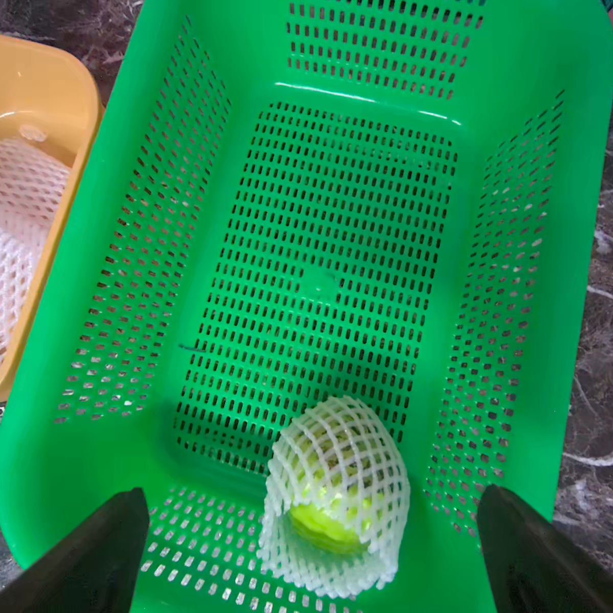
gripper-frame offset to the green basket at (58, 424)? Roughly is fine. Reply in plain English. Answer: The gripper should go 0.14 m left, 0.05 m down and 0.08 m forward.
